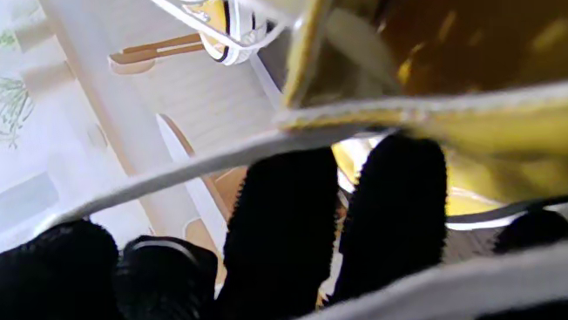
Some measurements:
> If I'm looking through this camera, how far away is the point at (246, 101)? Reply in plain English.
From the lens, the point at (246, 101) is about 459 mm away.
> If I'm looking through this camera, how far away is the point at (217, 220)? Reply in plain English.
From the lens, the point at (217, 220) is about 412 mm away.
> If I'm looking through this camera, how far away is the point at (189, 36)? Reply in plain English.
From the lens, the point at (189, 36) is about 484 mm away.
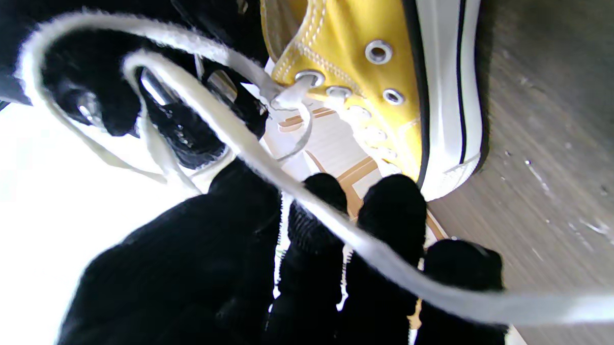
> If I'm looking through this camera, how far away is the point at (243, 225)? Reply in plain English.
From the lens, the point at (243, 225) is about 73 mm away.
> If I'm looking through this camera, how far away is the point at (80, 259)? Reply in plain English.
From the lens, the point at (80, 259) is about 549 mm away.
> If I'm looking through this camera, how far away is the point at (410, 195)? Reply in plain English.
From the lens, the point at (410, 195) is about 96 mm away.
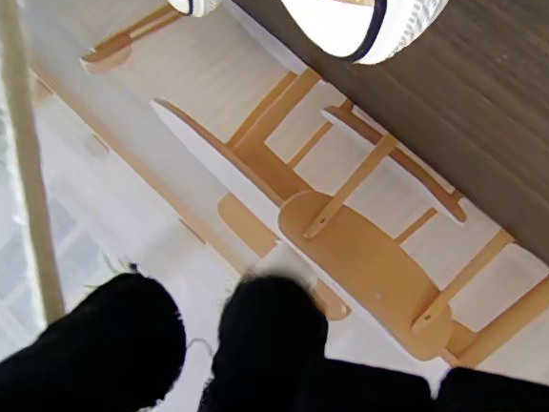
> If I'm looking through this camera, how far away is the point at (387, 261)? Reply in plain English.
From the lens, the point at (387, 261) is about 378 mm away.
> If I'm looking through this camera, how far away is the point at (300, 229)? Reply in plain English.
From the lens, the point at (300, 229) is about 403 mm away.
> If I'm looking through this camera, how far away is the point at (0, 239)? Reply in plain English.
From the lens, the point at (0, 239) is about 466 mm away.
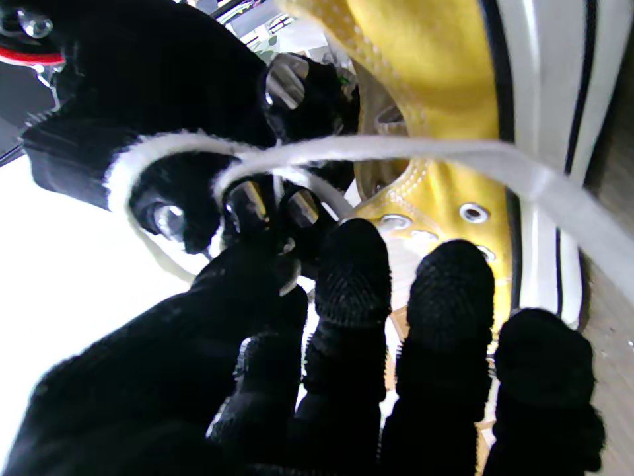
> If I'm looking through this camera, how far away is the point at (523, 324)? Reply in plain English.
From the lens, the point at (523, 324) is about 78 mm away.
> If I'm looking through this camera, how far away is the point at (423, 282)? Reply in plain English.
From the lens, the point at (423, 282) is about 80 mm away.
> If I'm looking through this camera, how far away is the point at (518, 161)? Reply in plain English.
From the lens, the point at (518, 161) is about 90 mm away.
